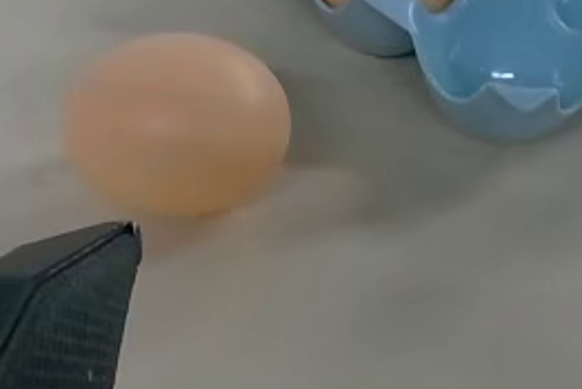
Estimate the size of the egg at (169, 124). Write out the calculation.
True size ≈ 4.7 cm
Edges: (65, 124), (289, 124)
Apparent size = 289 − 65 = 224 px
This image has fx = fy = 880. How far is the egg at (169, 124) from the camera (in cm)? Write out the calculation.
Depth = focal length × true size / apparent size = 880 × 4.7 / 224 = 18.5 cm
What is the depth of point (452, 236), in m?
0.202
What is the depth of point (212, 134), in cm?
17.9
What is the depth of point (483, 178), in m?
0.220
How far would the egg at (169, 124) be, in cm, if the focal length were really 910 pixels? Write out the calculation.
Depth = focal length × true size / apparent size = 910 × 4.7 / 224 = 19.1 cm
